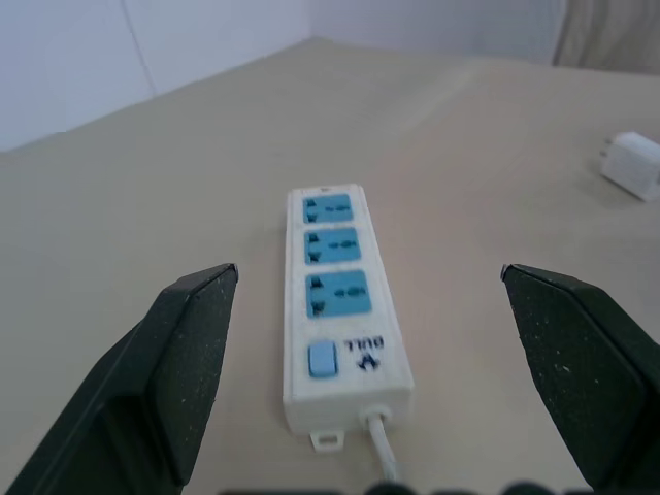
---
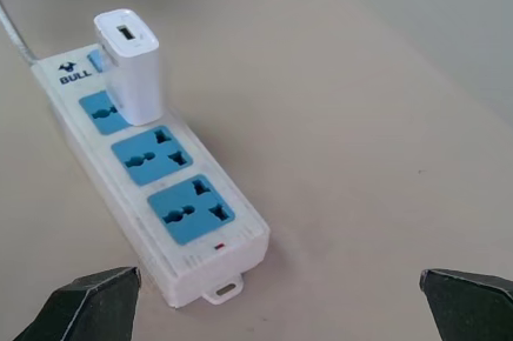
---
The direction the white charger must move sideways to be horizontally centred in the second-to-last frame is left.
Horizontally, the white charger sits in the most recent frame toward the left.
